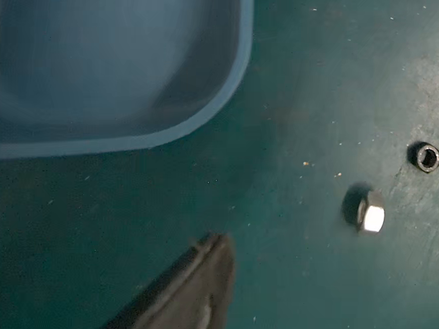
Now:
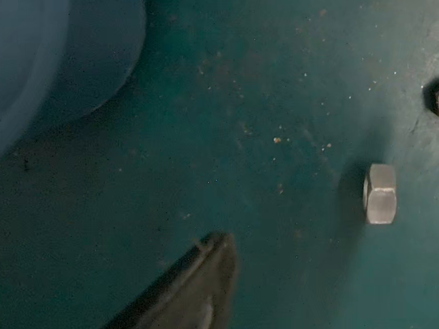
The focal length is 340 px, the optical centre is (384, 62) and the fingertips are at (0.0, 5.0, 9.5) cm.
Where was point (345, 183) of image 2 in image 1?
[346, 204]
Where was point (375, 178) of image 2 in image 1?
[371, 199]
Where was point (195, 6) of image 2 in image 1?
[272, 63]
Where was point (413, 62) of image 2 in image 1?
[404, 127]
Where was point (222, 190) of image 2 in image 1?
[260, 193]
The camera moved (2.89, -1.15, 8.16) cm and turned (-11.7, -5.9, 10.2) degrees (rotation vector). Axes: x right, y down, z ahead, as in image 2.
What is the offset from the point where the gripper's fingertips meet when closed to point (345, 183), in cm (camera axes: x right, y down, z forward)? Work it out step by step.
Match in image 1: (346, 204)
Lens distortion: small
With the camera's turn undone = (346, 204) rotated by (11.7, 5.9, -10.2) degrees = (400, 129)
Disparity in x = 400 - 345 = 55 px
Pixels from centre = 400 - 384 = 16 px
Depth = (focal length * move right - pixels from centre * move ahead) / disparity = (340 * 2.89 - 16 * 8.16) / 55 = (982.6 - 130.56) / 55 = 852.04 / 55 = 15.5 cm
Right of the camera ~ -1.8 cm
Down from the camera ~ 5.2 cm
Offset = (right, down, depth) - fingertips = (-1.8, 5.2, 15.5) - (0.0, 5.0, 9.5) = (-1.8, 0.2, 6.0) cm
If I closed now, would that point be between the fingertips? no
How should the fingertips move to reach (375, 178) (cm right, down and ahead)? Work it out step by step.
Match in image 1: (371, 199)
Lens distortion: small
With the camera's turn undone = (371, 199) rotated by (11.7, 5.9, -10.2) degrees = (423, 121)
Disparity in y = 121 - 178 = -57 px
Pixels from centre = 121 - 62 = 59 px
Depth = (focal length * move down - pixels from centre * move ahead) / disparity = (340 * (-1.15) - 59 * 8.16) / (-57) = (-391 - 481.44) / (-57) = -872.44 / (-57) = 15.3 cm
Right of the camera ~ -0.4 cm
Down from the camera ~ 4.9 cm
Offset = (right, down, depth) - fingertips = (-0.4, 4.9, 15.3) - (0.0, 5.0, 9.5) = (-0.4, -0.1, 5.8) cm
If I closed now, would that point be between the fingertips? no
